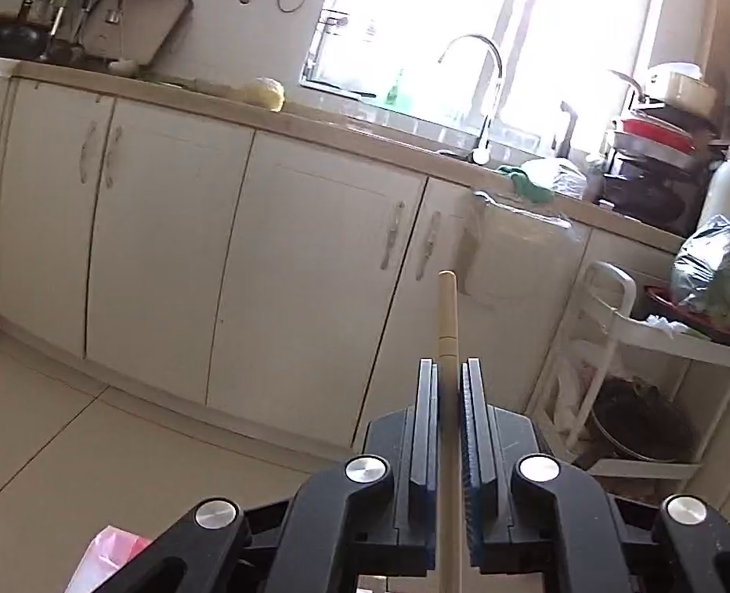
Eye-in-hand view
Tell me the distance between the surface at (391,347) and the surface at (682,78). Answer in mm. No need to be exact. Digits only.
1151

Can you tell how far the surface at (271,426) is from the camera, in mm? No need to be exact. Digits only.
1154

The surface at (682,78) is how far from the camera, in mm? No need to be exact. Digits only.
1093

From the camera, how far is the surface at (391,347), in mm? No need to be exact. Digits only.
1057

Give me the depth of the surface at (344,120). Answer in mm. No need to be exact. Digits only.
1405

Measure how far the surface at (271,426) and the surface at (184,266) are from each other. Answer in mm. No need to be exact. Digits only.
436

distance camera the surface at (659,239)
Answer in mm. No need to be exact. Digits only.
946

